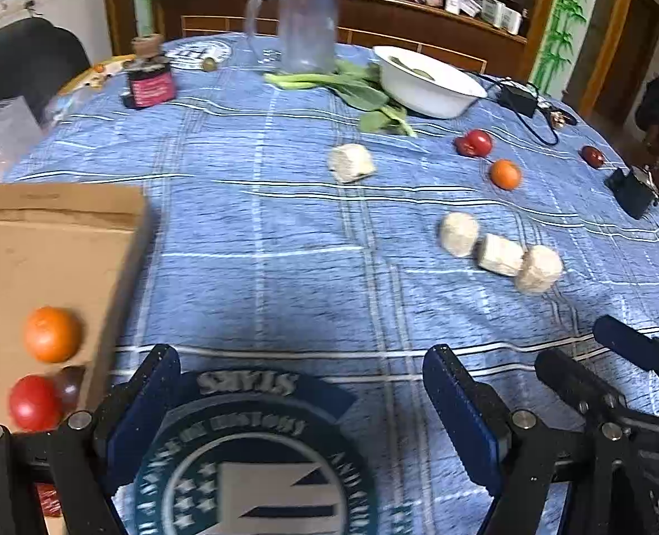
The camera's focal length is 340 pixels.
Okay, the red tomato at (34, 402) versus the dark jar at (148, 80): which one's closer to the camera?
red tomato
How far off is the white bowl at (426, 82) from whoever took this picture? Give it in inches. Leave out the unit.
12.9
What's the as-the-crow-flies distance from the cardboard tray at (24, 212) to the red tomato at (34, 402)? Give it in inches. Leave out the unit.
6.8
